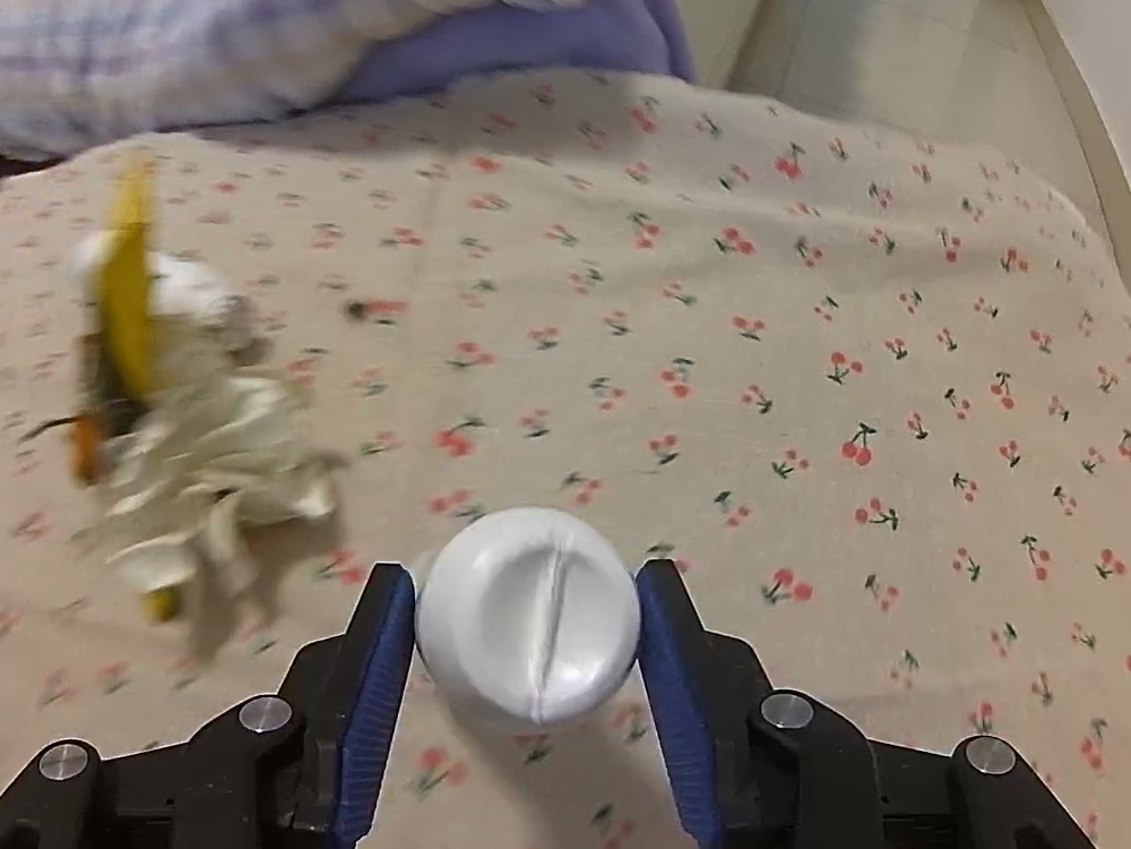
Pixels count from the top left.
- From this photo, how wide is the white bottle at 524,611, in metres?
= 0.036
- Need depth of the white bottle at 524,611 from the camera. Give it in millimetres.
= 107
